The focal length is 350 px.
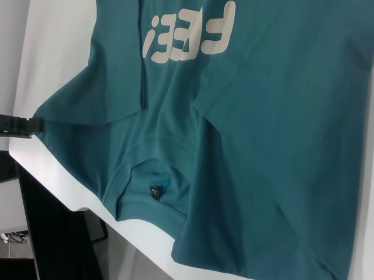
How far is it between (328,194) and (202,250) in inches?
4.72

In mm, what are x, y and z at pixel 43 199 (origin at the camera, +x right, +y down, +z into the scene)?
(-334, 132, 813)

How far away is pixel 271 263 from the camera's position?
28.4 cm

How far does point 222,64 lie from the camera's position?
13.32 inches

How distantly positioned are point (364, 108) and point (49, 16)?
0.658 metres

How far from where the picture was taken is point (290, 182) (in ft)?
0.894

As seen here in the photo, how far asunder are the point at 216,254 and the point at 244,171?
0.250ft

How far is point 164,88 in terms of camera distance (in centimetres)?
39.6

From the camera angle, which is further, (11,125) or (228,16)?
(11,125)

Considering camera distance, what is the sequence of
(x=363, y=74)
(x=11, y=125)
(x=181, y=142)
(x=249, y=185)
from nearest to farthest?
(x=363, y=74) → (x=249, y=185) → (x=181, y=142) → (x=11, y=125)

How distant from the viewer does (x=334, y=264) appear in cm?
24.3

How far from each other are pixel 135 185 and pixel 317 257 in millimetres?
244

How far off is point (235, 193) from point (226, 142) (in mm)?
47

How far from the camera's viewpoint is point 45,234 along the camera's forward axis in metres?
0.759

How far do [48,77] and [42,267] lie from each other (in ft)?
1.225

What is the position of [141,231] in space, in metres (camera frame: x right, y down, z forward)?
(-0.058, 0.108, 0.425)

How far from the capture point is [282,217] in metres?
0.279

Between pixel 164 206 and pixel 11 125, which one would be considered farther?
pixel 11 125

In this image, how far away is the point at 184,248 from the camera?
309 millimetres

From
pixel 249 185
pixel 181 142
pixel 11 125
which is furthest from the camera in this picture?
pixel 11 125

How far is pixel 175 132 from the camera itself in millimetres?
378

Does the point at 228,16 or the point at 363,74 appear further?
the point at 228,16

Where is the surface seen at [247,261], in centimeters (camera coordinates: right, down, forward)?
(4.8, 10.2, 30.1)
